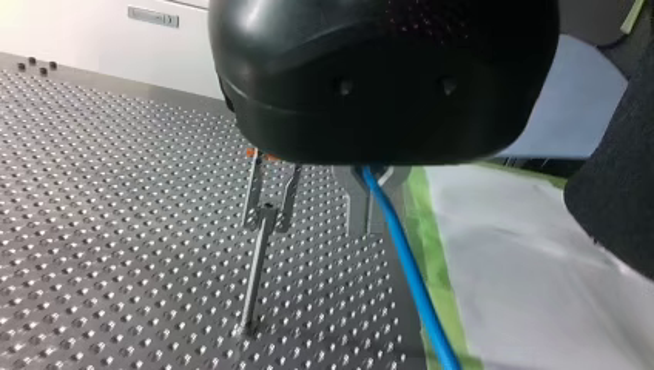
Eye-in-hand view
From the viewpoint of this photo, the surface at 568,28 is 1.155 m away.
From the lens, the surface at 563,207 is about 0.755 m away.
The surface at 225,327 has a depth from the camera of 0.372 m.
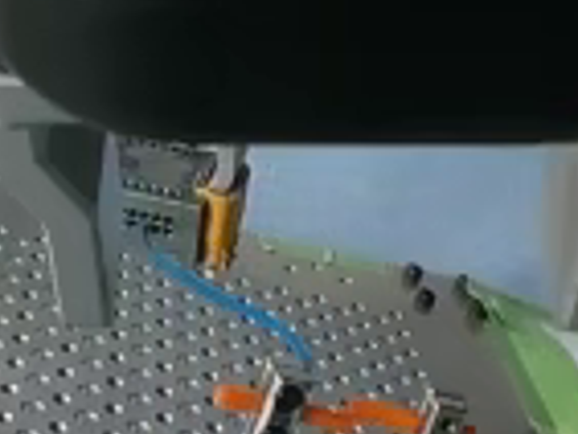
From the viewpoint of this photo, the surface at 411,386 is 0.556 m away.
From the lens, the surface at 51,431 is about 0.445 m away.
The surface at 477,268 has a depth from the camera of 0.746 m.
